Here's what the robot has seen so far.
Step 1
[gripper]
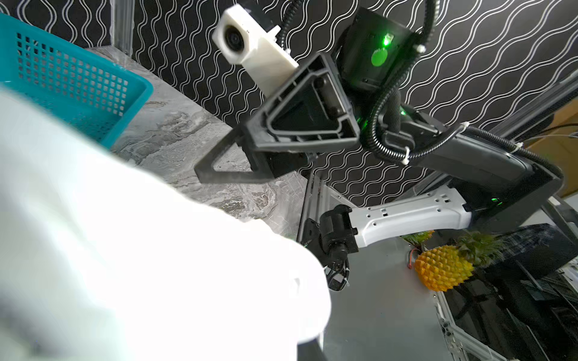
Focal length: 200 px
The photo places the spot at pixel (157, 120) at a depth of 50.3cm.
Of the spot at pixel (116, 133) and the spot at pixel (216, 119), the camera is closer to the spot at pixel (116, 133).
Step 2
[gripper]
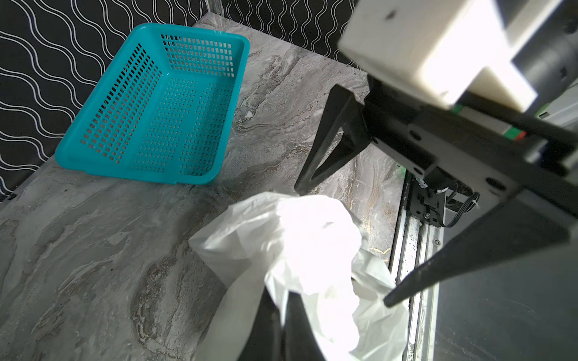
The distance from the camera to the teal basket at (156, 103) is 49.4cm.
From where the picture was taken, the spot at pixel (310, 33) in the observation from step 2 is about 62.7cm away.
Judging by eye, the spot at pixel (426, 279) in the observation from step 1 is 65.9cm from the camera.
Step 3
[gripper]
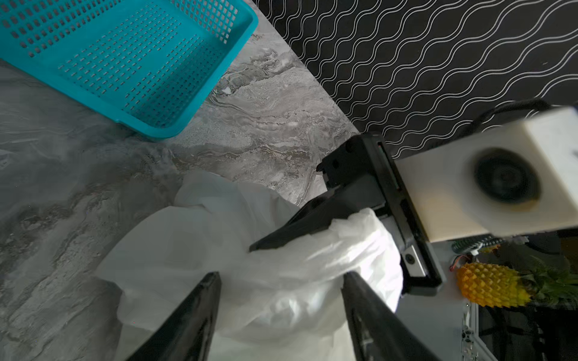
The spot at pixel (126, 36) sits 38.3cm from the camera.
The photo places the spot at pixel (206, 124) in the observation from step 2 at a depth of 48.0cm.
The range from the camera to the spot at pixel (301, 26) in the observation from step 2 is 62.5cm.
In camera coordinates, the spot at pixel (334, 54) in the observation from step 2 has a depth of 65.4cm.
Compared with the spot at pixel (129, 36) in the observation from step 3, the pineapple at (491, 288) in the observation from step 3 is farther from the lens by 20.9cm.
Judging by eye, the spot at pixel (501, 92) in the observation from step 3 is 45.1cm from the camera.
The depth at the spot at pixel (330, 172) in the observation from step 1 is 70.8cm.
